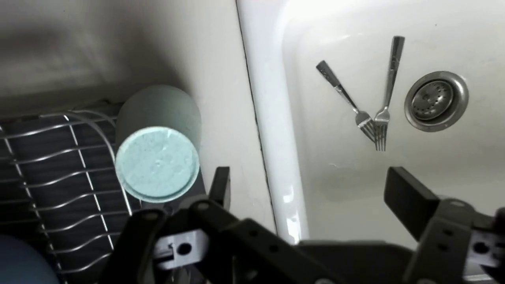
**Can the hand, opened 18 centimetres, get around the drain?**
Yes.

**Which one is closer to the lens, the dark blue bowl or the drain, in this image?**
The dark blue bowl.

